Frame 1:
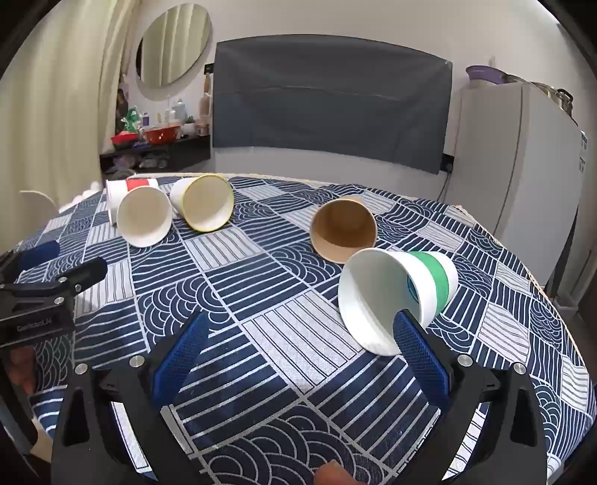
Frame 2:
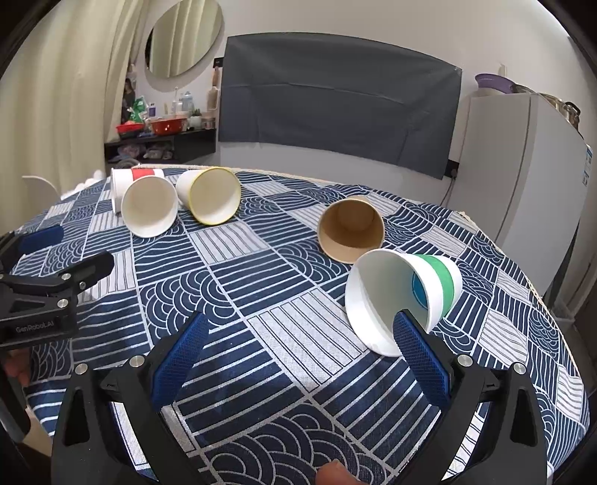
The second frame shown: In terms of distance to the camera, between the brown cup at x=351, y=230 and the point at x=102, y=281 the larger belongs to the brown cup at x=351, y=230.
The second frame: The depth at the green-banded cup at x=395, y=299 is 17.5 centimeters.
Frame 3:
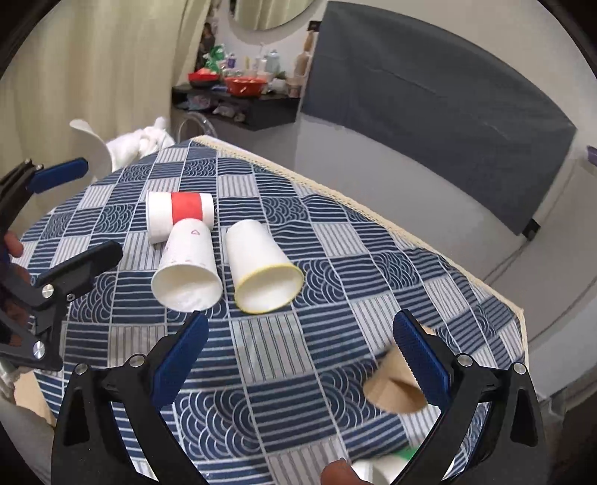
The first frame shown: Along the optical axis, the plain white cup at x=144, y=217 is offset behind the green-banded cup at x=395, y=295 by 6.4 centimeters.
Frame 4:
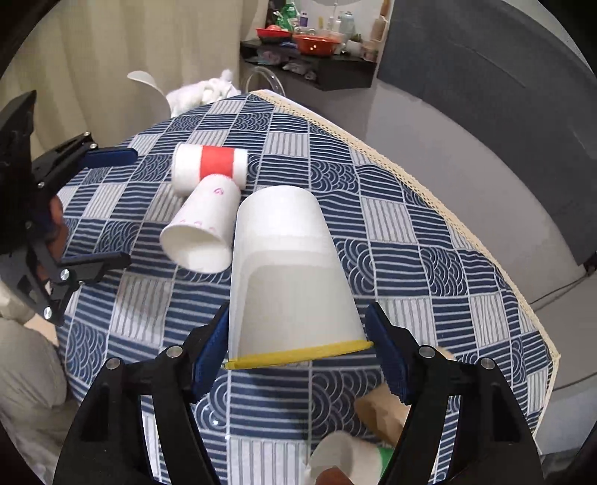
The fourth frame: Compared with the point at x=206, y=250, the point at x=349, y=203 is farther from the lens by 7.1 centimeters.
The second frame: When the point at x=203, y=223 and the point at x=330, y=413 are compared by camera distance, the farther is the point at x=203, y=223.
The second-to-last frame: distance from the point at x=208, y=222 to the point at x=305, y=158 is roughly 92.0 centimeters
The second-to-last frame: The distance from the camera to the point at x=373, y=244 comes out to 37.1 centimeters.
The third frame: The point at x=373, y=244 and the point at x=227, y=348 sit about 27.8 centimeters from each other.
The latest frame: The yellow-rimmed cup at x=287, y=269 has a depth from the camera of 9.1 centimeters.
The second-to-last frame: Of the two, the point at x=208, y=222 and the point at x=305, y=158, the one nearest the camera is the point at x=208, y=222.
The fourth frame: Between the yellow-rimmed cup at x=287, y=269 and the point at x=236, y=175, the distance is 19.7 centimeters.
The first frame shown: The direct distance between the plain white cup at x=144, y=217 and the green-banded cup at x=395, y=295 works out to 29.5 centimeters.
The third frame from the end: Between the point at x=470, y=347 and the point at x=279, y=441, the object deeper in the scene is the point at x=470, y=347.
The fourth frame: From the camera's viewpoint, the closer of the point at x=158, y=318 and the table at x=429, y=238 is the point at x=158, y=318.
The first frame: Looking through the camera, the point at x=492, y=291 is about 20.7 centimeters away.
